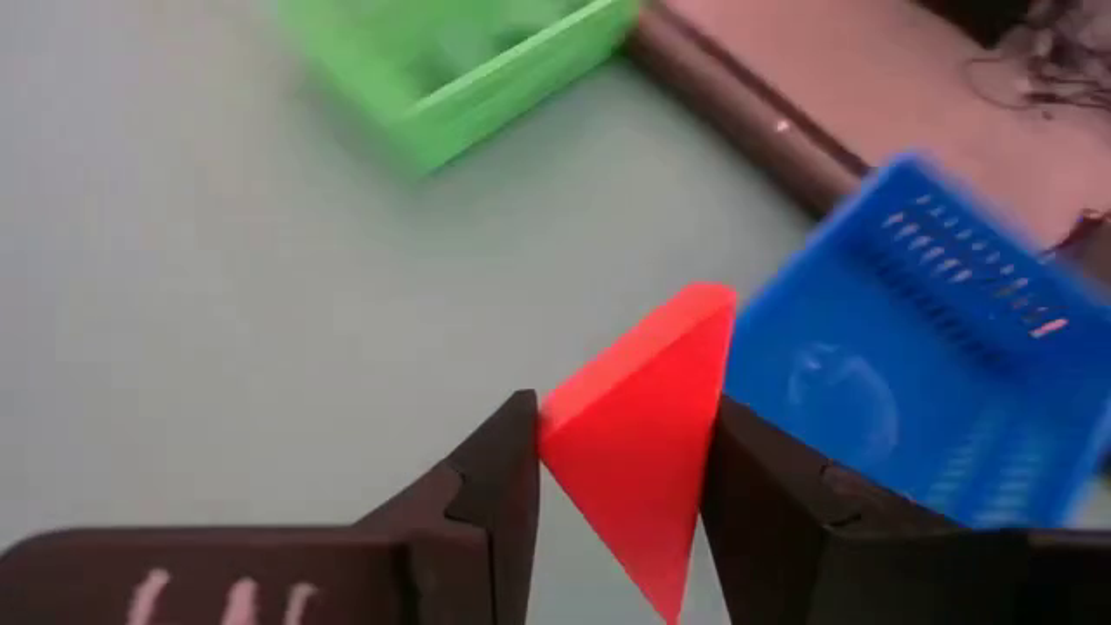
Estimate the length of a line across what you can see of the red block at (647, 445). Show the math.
Physical size ≈ 2.5 cm
Edge pixels: (542, 427), (705, 456)
Size in the image = √((705 − 542)² + (456 − 427)²) = 166 px
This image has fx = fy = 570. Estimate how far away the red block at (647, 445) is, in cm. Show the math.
Depth = focal length × physical size ÷ size in the image = 570 × 2.5 ÷ 166 = 8.6 cm
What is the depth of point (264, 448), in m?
0.184
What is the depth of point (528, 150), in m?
0.253
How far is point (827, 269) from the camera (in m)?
0.248
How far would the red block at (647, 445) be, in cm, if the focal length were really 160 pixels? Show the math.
Depth = focal length × physical size ÷ size in the image = 160 × 2.5 ÷ 166 = 2.4 cm
